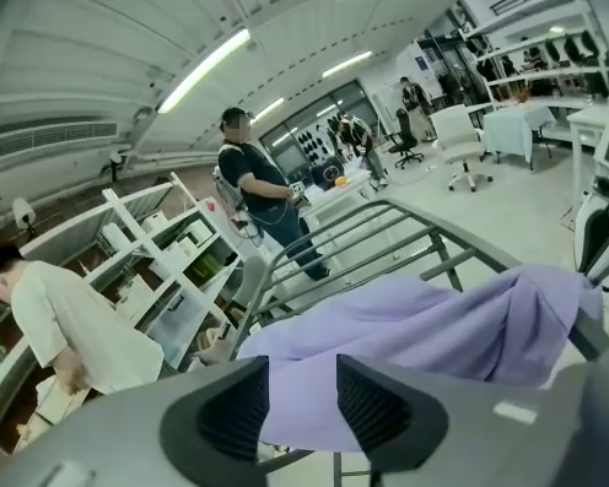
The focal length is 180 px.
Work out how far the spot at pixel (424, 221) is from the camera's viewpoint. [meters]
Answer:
0.33 m.
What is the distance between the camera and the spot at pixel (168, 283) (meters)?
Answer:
1.34 m.
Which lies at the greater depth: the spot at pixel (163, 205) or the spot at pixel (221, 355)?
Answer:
The spot at pixel (163, 205).
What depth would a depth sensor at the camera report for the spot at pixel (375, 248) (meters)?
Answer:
1.86 m.
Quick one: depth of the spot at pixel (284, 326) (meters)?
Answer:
0.28 m.
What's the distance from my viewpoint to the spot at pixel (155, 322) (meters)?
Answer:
1.03 m.
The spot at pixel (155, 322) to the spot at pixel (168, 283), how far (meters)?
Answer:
0.38 m.
